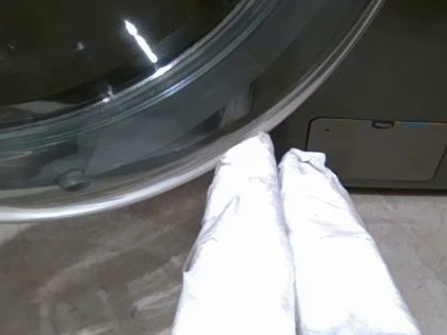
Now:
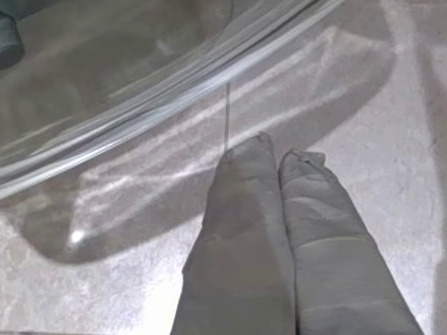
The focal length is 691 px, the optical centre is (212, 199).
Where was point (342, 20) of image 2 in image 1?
hidden
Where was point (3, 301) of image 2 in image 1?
out of view
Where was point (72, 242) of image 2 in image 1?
out of view
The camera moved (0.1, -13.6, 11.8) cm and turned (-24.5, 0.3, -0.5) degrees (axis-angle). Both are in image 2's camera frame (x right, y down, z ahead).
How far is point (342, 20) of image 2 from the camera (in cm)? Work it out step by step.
Match in image 1: hidden, so can't triangulate
Depth ≈ 69.1 cm
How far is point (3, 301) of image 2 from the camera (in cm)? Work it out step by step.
Match in image 1: out of view, so can't triangulate
Depth ≈ 64.5 cm
